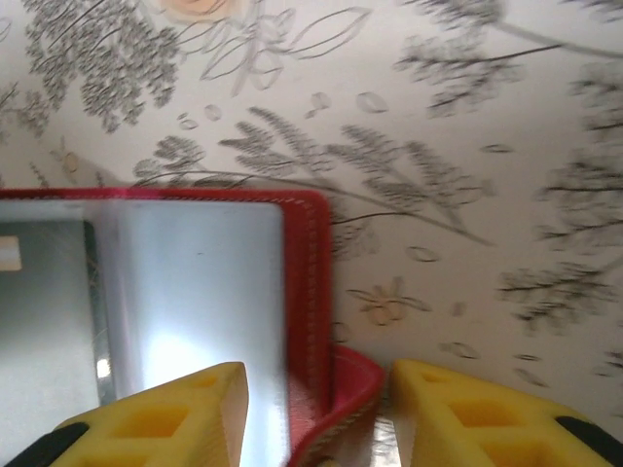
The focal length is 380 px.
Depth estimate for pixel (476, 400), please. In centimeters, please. 7.1cm.
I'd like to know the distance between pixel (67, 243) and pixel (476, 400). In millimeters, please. 135mm.
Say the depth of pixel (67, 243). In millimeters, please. 132mm.
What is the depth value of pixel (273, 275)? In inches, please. 4.1in.
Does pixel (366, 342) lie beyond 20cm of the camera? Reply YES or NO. NO.
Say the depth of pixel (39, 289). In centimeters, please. 13.7cm.
